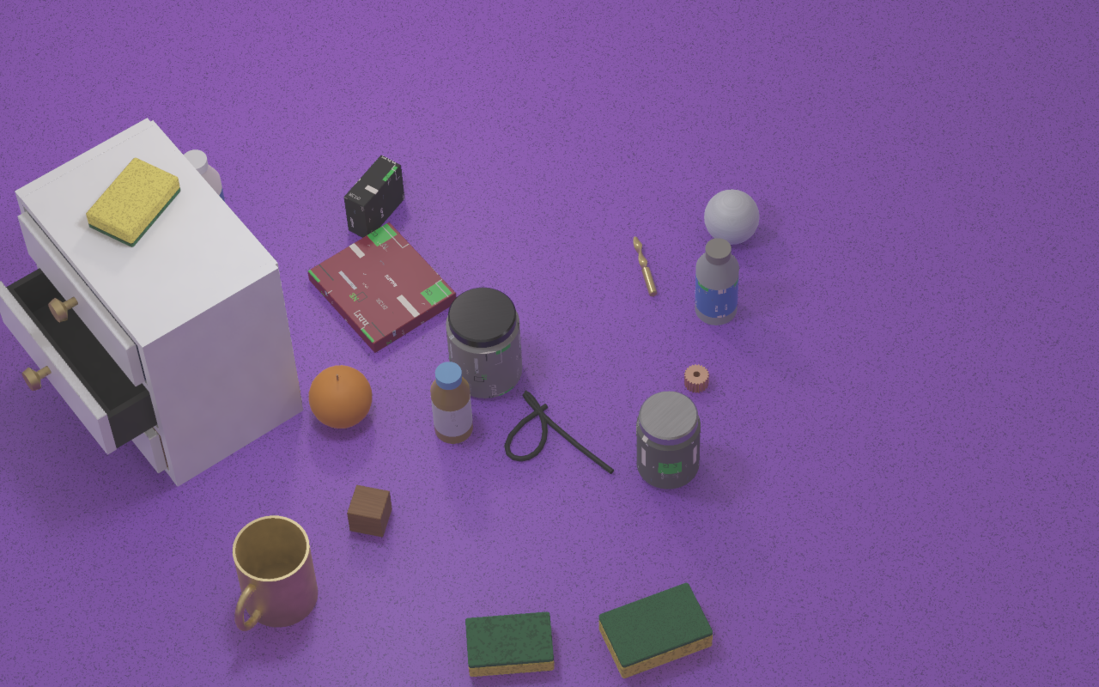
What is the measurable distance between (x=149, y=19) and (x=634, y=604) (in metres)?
1.098

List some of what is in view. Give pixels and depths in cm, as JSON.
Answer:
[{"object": "gear", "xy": [696, 379], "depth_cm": 320.8}, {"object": "cube", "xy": [369, 511], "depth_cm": 308.9}]

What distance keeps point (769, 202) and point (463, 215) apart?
37.7 centimetres

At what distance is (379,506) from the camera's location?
3093 mm

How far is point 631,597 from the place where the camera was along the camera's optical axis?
306.0 centimetres

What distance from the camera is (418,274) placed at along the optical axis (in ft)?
10.848

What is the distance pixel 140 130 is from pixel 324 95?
43.1 cm

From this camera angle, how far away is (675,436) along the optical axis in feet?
10.033

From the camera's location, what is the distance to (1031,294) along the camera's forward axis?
10.793 feet

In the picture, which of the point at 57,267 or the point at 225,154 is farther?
the point at 225,154

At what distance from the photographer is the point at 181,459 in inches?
123.18

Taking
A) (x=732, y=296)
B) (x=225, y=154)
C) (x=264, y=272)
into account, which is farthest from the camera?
(x=225, y=154)

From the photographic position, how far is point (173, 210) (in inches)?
119.98

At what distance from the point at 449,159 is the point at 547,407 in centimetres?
40.0

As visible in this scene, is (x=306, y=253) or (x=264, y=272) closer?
(x=264, y=272)

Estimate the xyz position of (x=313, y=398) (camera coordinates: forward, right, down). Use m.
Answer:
(3.166, -0.271, 0.063)

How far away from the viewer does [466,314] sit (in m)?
3.151

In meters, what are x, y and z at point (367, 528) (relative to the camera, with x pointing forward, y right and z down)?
(3.106, -0.205, 0.209)
